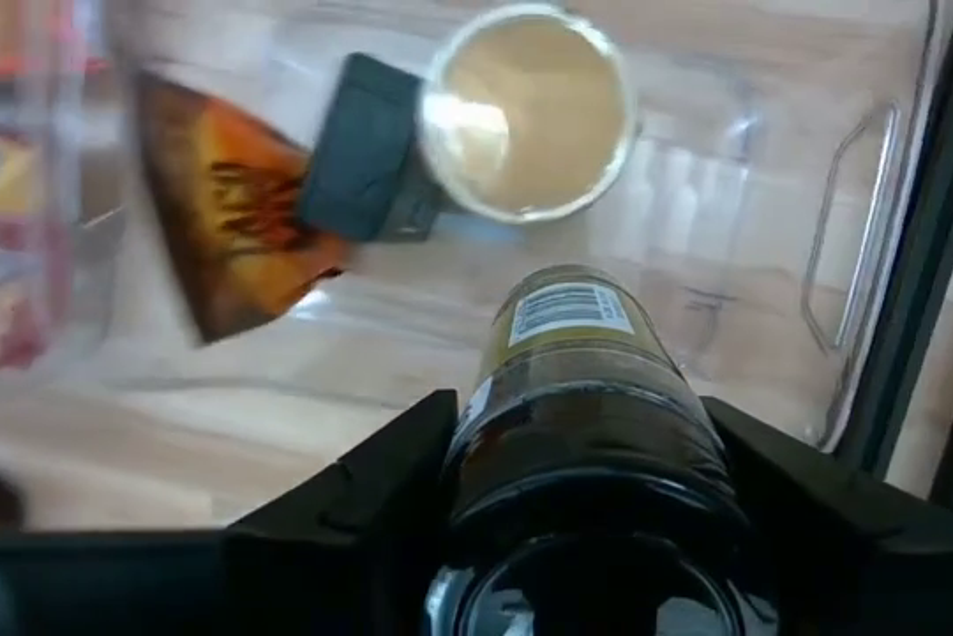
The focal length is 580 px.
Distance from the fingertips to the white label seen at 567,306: 0.02m.
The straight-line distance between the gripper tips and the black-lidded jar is 0.05m.
